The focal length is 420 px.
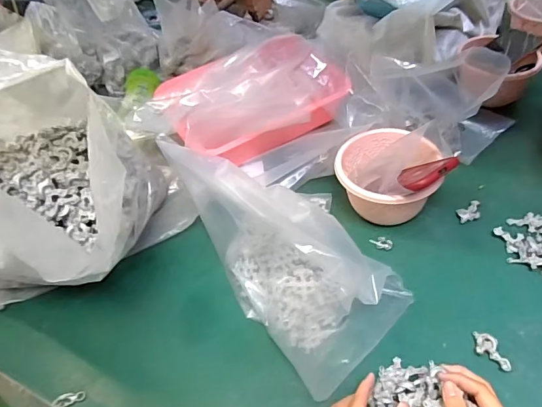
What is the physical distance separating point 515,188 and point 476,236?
0.132m

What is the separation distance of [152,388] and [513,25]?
0.983 meters

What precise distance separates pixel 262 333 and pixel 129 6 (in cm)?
74.1

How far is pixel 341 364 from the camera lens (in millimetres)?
445

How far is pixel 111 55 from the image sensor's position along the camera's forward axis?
3.061 feet

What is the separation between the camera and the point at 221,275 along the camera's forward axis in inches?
23.22

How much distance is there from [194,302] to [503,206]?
0.469 m

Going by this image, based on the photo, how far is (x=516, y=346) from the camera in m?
0.461

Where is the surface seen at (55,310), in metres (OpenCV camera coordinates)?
(-0.275, 0.139, 0.585)

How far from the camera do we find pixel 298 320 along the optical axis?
0.498m

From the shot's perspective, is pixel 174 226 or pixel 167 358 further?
pixel 174 226

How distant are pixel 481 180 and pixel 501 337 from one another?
275 millimetres

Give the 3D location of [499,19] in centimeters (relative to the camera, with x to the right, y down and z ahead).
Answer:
(53.6, -43.3, 94.1)

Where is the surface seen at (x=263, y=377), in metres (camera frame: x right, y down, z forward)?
(-0.007, 0.203, 0.497)

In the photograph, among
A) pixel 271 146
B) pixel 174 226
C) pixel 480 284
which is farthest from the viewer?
pixel 271 146

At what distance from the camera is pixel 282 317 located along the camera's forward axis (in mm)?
499

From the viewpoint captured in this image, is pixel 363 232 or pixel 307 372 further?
pixel 363 232

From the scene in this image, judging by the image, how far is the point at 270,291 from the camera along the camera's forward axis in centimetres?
51.3

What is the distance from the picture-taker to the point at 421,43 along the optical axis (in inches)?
30.48

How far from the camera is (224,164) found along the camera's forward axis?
0.576 meters

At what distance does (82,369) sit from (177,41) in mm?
633

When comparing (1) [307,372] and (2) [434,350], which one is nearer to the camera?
(1) [307,372]

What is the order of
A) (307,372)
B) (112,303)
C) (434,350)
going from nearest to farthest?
(307,372), (434,350), (112,303)
